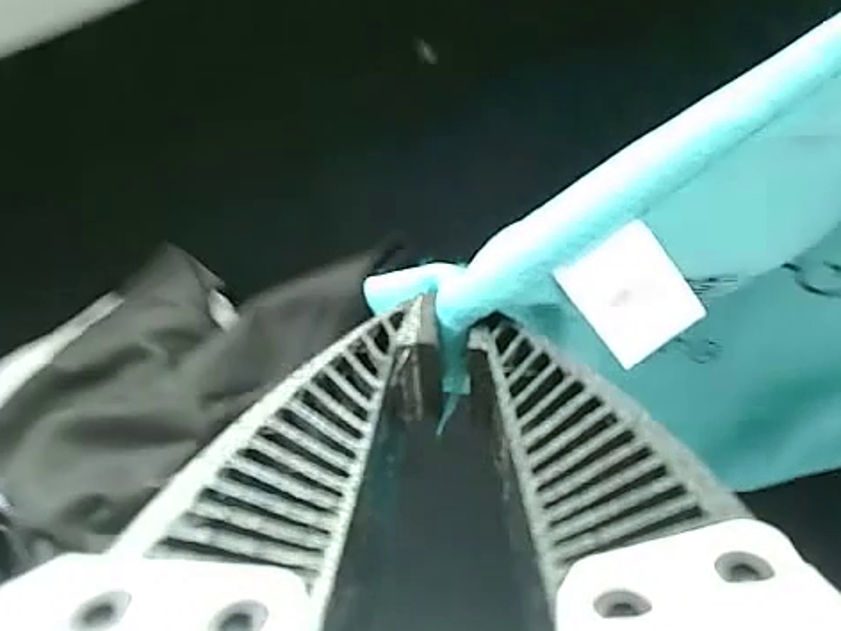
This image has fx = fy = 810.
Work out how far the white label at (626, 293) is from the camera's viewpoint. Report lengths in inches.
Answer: Roughly 5.1 inches
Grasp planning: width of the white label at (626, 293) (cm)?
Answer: Roughly 1.6 centimetres
